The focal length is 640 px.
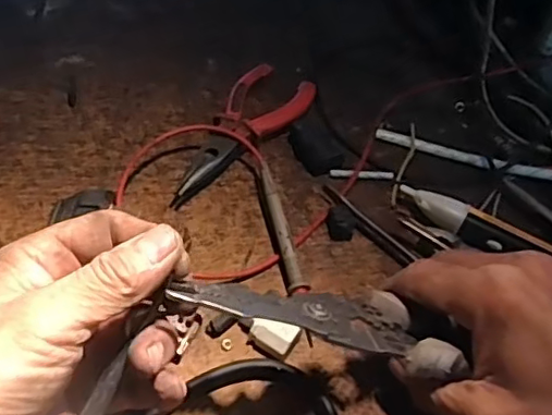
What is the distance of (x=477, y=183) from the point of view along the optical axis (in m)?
0.452

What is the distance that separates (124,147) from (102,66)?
86 mm

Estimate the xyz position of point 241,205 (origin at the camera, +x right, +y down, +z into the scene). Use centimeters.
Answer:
(-2.2, -0.1, 41.3)

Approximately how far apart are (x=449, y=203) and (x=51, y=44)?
318 millimetres

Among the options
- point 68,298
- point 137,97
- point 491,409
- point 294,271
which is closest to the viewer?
point 68,298

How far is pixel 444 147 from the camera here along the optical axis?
466 mm

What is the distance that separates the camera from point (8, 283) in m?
0.245

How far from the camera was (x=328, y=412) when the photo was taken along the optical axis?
1.069 ft

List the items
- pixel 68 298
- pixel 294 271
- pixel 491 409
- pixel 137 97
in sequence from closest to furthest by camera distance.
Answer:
pixel 68 298
pixel 491 409
pixel 294 271
pixel 137 97

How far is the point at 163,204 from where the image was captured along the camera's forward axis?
405 mm

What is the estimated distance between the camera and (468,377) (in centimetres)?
28.3

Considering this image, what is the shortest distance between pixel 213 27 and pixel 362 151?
6.84 inches

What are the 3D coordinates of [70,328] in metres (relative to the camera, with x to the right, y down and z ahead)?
(-0.074, 0.043, 0.229)

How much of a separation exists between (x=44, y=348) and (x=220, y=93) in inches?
11.55

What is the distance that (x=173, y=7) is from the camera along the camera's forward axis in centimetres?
54.4

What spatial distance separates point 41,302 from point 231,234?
0.178 metres

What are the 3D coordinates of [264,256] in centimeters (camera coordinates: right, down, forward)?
(-0.7, 3.0, 39.0)

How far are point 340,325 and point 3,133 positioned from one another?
27.4 centimetres

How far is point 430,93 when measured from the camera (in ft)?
1.654

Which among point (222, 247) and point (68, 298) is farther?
point (222, 247)

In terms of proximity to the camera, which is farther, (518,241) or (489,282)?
(518,241)

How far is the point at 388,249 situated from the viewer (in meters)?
0.403

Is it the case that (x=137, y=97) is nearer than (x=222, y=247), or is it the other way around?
(x=222, y=247)
